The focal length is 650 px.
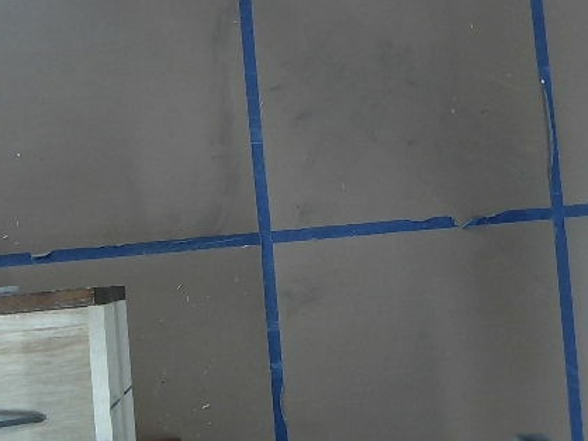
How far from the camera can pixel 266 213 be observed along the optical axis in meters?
0.528

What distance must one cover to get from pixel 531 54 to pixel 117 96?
0.338m

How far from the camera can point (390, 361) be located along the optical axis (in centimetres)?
53.2

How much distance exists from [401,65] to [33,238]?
1.081 feet

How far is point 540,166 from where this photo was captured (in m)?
0.542

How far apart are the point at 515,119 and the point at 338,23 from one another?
0.537ft

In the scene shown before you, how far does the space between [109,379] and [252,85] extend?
0.272 metres

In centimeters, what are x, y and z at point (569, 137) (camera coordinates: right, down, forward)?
(22.3, -6.8, 54.4)

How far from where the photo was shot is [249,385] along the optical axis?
0.525 meters

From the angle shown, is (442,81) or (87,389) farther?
(442,81)

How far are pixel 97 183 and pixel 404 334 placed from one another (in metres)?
0.276

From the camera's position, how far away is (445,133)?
0.538 meters

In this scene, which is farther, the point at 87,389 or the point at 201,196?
the point at 201,196

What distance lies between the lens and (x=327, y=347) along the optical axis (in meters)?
0.529

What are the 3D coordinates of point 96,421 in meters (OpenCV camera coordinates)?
(-0.107, 0.109, 0.348)

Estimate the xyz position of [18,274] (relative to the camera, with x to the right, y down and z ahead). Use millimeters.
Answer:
(-221, 43, 515)

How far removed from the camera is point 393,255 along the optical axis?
1.750 ft

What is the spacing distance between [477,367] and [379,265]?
0.114 meters

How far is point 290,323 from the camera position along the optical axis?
1.730 feet

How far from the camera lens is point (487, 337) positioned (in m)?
0.537
